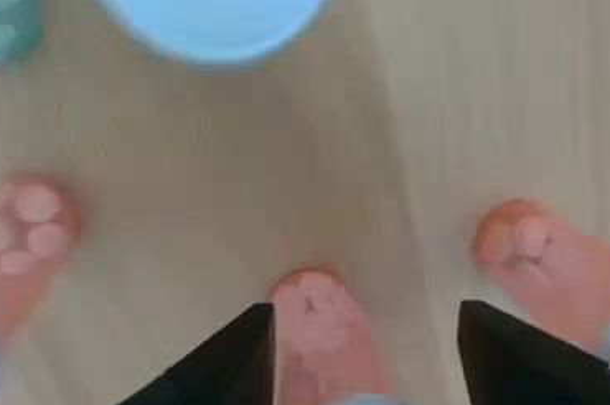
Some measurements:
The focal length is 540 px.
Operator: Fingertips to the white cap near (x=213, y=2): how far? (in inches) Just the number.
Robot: 2.9
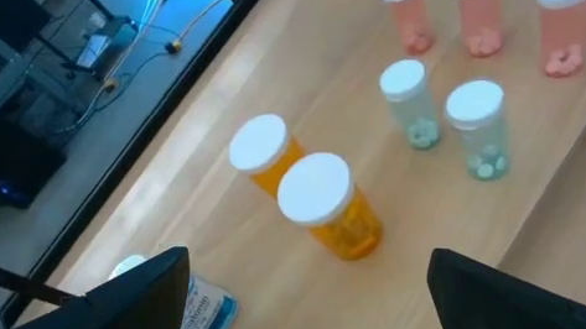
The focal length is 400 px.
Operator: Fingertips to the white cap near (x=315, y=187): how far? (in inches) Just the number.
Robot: 4.6
